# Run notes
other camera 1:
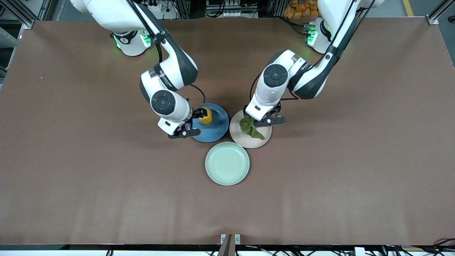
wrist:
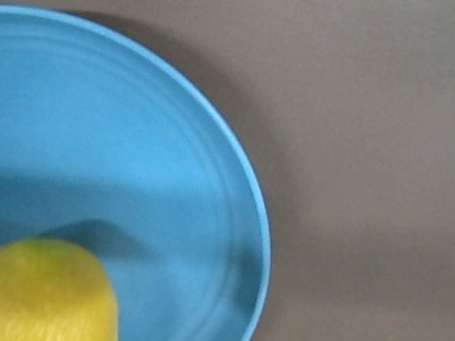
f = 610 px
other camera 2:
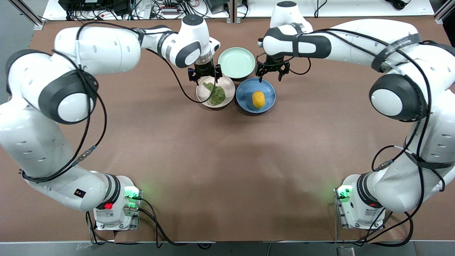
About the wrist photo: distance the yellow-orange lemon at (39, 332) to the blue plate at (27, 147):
0.07 m
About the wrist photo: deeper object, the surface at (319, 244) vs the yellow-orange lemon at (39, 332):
the surface at (319, 244)
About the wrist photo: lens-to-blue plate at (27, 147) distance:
0.24 m
